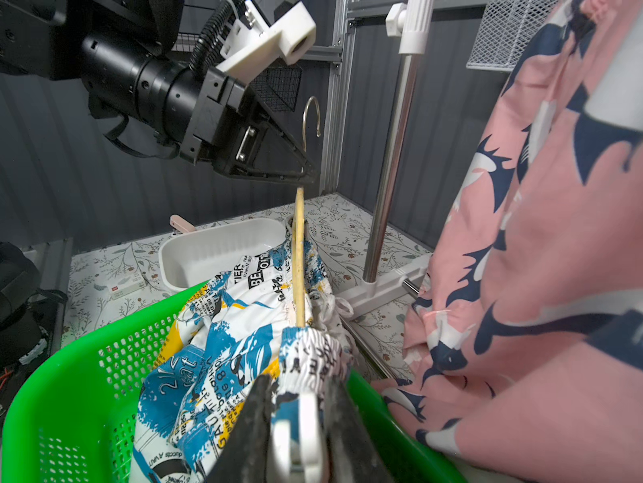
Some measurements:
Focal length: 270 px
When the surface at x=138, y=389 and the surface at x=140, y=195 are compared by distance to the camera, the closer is the surface at x=138, y=389.
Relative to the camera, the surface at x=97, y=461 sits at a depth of 26.2 cm.
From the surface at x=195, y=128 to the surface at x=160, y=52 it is 8.1 cm.
